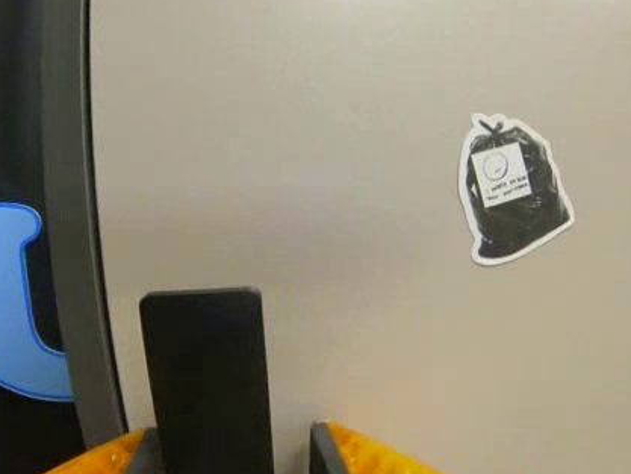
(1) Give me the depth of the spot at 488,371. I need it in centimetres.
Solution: Roughly 16.1 cm.
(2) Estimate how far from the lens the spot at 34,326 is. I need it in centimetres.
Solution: Roughly 52.6 cm.
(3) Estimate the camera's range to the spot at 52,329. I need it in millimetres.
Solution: Roughly 534 mm.
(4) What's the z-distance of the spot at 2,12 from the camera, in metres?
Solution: Roughly 0.480 m.
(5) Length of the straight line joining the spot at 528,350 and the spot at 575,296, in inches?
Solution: Roughly 1.1 in.
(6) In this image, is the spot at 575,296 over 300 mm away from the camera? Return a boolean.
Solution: False
